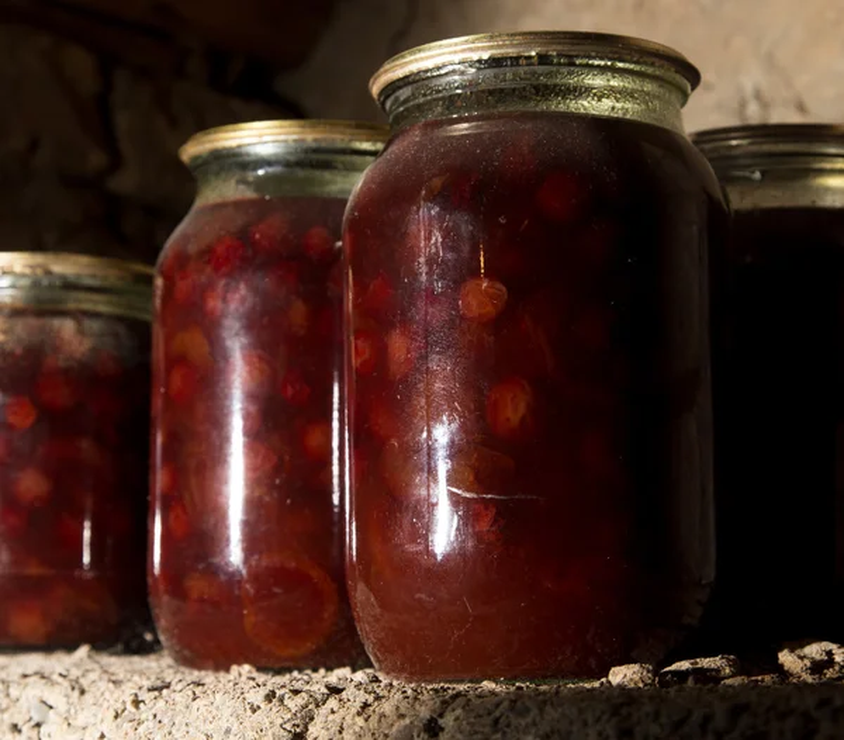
### Based on this photo, what's the distance between the gold metal lid at (536, 54) and the glass jar at (531, 359)?
3 inches

### Please check if the glass jar at (531, 359)'s width goes beyond 6.4 inches. Yes or no?
no

### How much length does the gold metal lid at (536, 54) have?
3 inches

### Could you tell me how long the glass jar at (531, 359) is in the real world?
7 inches

